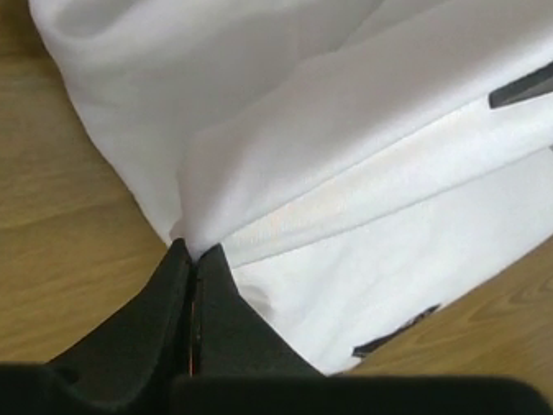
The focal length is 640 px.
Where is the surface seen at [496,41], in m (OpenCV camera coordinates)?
(0.051, -0.039, 0.153)

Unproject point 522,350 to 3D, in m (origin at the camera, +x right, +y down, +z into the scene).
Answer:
(0.175, 0.101, 0.479)

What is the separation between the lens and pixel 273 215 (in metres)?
0.15

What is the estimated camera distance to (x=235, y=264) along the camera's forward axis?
0.494 feet

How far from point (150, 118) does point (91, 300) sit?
0.258ft

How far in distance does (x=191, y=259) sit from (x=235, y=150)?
0.084ft

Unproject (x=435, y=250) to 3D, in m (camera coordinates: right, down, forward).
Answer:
(0.064, 0.017, 0.267)

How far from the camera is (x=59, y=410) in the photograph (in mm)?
40

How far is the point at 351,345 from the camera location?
0.26 m

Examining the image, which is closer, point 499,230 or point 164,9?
point 164,9

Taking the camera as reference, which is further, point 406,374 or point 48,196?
point 406,374

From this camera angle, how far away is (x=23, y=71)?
0.18 m

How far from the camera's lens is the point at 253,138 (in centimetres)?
13.9

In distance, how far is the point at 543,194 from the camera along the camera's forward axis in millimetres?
285

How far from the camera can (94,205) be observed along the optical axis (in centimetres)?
21.7

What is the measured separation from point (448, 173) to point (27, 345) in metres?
0.16

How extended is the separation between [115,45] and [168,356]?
11.8 centimetres

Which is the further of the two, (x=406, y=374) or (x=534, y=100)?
(x=406, y=374)

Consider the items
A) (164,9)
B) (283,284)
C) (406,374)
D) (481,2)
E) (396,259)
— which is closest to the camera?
(481,2)

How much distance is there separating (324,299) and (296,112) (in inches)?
4.48

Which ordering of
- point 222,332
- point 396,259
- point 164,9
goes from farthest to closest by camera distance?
point 396,259 > point 164,9 > point 222,332

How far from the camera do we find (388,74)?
149 millimetres
